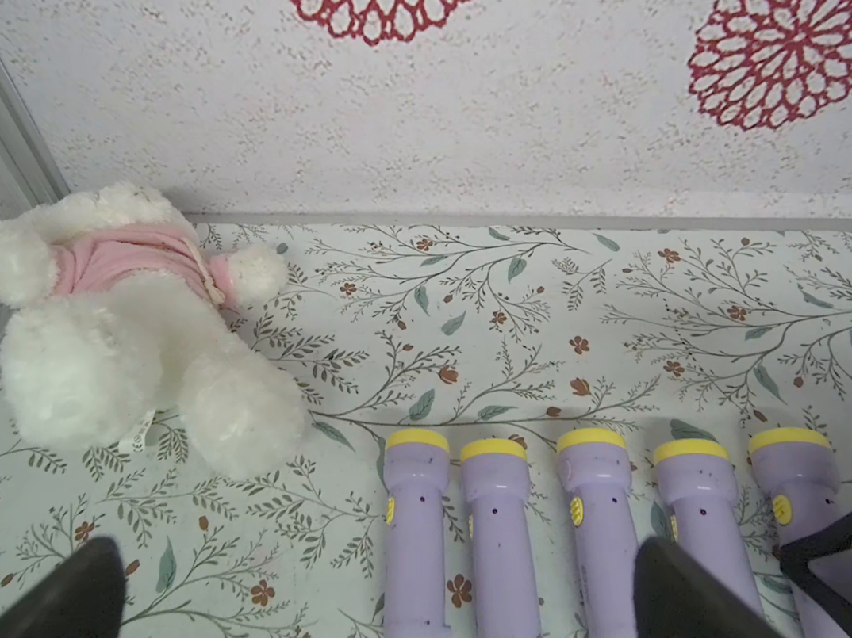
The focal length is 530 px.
### Does reaching the white plush toy mean moving the hand left or right?
Aligning the TCP with the white plush toy requires a shift to the left.

### Robot self-check: advance 4 in in gripper direction; still short of the white plush toy?
yes

